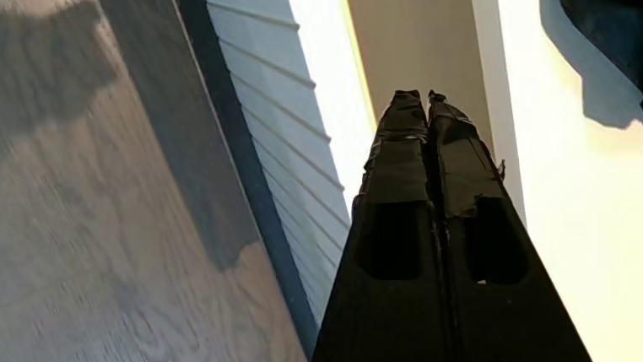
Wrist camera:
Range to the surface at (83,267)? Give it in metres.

Depth: 0.619 metres.

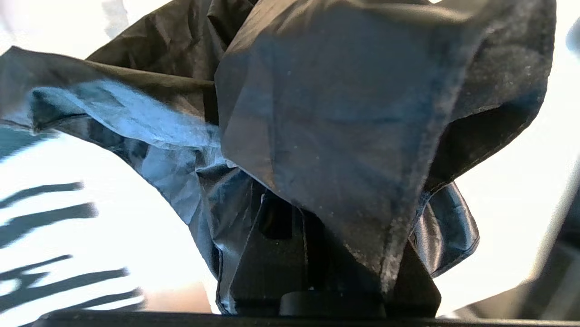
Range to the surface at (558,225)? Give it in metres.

Depth: 0.446 metres.

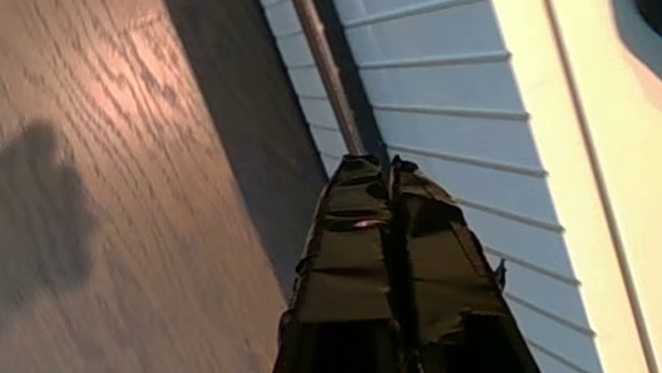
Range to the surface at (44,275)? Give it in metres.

Depth: 0.642 metres.

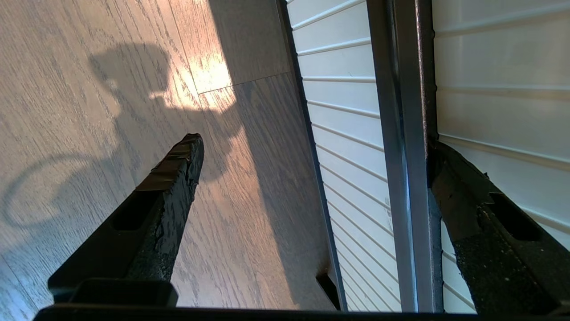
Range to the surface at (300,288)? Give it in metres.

Depth: 0.476 metres.

